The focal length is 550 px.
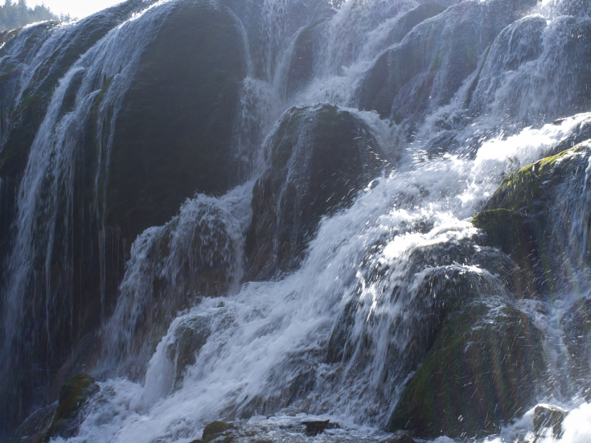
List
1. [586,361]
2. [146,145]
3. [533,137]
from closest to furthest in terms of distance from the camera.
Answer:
[586,361], [533,137], [146,145]

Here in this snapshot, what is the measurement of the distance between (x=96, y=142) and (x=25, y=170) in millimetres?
3204

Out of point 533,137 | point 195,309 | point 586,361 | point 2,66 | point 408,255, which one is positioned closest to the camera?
point 586,361

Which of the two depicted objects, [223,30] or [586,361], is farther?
[223,30]

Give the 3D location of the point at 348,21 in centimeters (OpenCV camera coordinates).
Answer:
(165, -626, 1746)

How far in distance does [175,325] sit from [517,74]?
831cm

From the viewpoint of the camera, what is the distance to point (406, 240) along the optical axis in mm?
7596

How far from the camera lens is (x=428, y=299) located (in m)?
6.48

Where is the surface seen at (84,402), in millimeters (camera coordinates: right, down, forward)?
(-3747, 3205, 9654)

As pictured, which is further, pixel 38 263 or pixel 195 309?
pixel 38 263

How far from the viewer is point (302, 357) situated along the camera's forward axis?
757cm

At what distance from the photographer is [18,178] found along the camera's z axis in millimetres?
17701

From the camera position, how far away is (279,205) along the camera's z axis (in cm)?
1223

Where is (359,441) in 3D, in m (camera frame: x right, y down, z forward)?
(0.65, 2.26, 5.72)

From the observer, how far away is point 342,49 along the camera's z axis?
1691cm

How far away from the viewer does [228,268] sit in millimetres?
13015

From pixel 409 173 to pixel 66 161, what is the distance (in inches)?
420

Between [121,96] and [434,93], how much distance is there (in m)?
9.22

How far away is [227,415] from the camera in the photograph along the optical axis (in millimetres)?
7448

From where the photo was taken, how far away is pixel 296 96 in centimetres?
1694

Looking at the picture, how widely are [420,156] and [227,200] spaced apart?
5707mm

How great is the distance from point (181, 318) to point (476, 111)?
288 inches

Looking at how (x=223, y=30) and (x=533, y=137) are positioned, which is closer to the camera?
(x=533, y=137)
